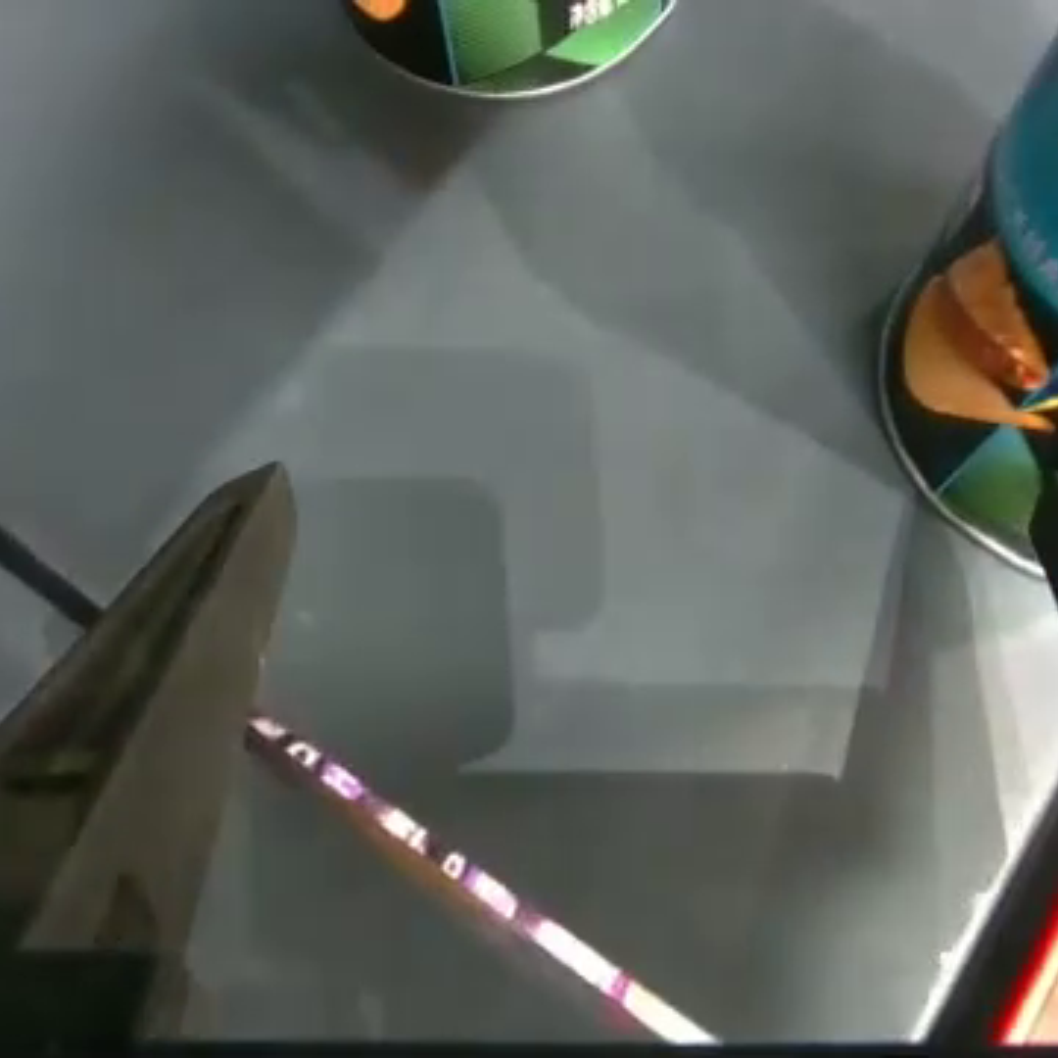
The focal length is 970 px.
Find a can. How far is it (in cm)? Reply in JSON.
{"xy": [498, 48], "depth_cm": 17.0}
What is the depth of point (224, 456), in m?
0.163
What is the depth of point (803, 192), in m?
0.175
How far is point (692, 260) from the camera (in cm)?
17.2
